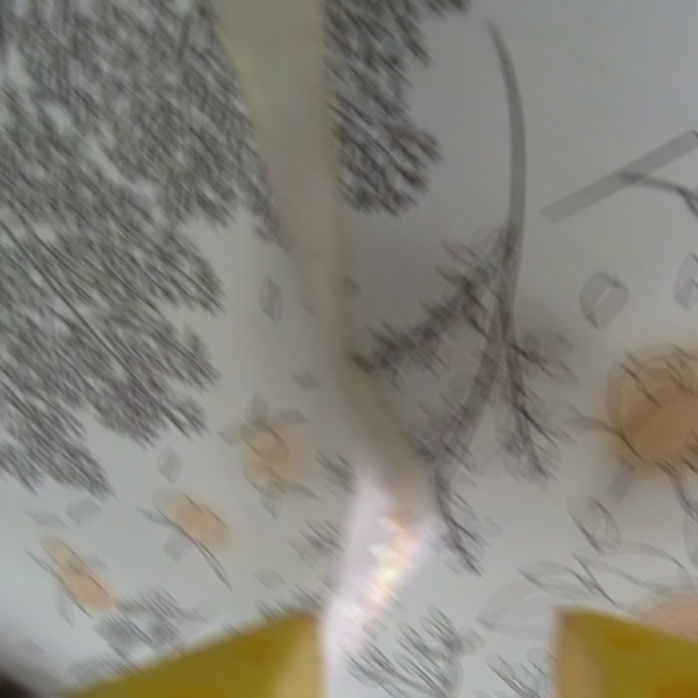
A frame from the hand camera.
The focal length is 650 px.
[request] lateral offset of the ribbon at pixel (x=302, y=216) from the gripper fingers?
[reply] left: 1.9 cm
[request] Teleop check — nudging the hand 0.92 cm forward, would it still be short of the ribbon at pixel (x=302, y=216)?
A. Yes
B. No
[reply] A
